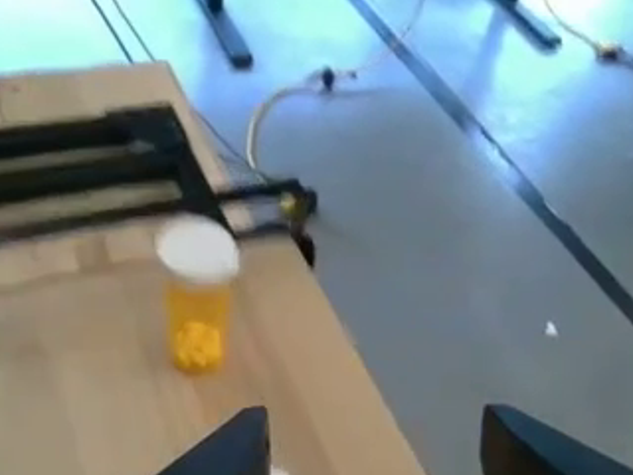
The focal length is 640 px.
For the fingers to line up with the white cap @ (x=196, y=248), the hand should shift 0.054 metres to the left.
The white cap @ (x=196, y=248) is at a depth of 0.212 metres.
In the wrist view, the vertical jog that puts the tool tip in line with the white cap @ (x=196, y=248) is 0.004 metres up.
